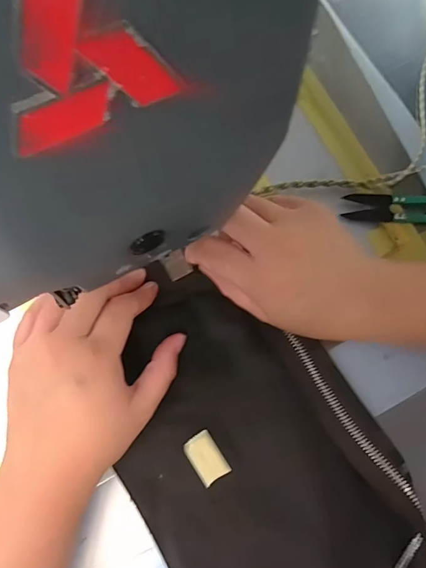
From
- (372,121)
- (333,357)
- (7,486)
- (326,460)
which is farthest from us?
(372,121)

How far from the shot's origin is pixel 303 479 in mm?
232

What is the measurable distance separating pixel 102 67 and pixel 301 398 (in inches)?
8.83

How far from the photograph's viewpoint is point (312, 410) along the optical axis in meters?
0.253

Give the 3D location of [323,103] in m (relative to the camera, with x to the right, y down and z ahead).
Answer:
(0.090, -0.142, 0.336)

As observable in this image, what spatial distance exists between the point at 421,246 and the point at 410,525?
197 mm

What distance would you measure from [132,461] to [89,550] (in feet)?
0.198

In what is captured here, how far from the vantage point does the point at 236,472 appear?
0.241 meters

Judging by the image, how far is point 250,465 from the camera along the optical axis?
0.241 m

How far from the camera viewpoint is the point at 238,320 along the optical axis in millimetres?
272

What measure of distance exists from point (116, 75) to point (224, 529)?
0.240 meters

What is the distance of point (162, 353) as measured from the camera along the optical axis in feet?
0.847

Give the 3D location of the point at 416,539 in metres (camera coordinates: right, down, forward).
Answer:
(0.125, 0.156, 0.216)

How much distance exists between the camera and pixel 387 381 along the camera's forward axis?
0.268m

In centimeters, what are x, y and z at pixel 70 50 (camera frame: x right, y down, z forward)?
(-2.4, -3.9, 7.6)

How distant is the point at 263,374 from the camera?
0.260 metres

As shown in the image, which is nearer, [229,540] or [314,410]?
[229,540]

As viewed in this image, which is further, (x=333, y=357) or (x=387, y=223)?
(x=387, y=223)

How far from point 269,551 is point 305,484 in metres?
0.045

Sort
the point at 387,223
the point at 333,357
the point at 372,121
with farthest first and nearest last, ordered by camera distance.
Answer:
the point at 372,121 > the point at 387,223 > the point at 333,357

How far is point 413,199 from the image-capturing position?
0.312 metres

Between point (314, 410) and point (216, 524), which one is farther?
point (314, 410)

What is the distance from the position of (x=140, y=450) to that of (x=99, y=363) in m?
0.071
